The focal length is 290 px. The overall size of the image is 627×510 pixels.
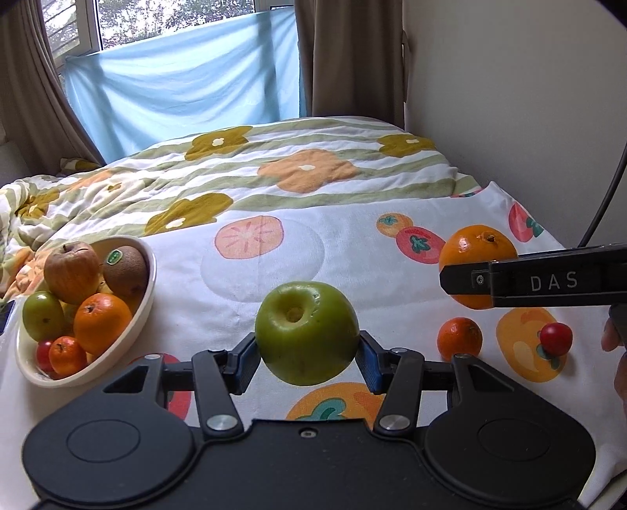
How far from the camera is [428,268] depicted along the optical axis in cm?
28.0

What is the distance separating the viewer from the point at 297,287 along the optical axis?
0.134 metres

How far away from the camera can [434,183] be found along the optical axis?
72.1 cm

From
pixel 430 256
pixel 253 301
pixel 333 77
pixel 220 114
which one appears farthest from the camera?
pixel 220 114

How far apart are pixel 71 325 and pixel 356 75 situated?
1496mm

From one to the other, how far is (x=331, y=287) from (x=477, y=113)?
106.4 cm

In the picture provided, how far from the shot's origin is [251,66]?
1.214 metres

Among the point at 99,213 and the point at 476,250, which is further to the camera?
the point at 99,213

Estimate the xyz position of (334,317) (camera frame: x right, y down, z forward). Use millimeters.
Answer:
(11, 19, 123)

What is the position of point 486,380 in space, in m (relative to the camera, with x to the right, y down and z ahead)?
(0.060, 0.036, 0.080)

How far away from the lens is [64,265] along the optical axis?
22.1 centimetres

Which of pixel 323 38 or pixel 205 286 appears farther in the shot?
pixel 323 38

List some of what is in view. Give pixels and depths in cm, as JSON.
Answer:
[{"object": "bed", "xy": [353, 251], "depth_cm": 30.3}, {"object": "green apple", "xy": [307, 332], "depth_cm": 11.9}]

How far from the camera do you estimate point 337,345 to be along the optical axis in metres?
0.122

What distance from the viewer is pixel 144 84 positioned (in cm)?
111.9

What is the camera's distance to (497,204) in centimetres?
34.1

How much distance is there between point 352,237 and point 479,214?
0.189m

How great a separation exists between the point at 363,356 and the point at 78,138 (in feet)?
5.936
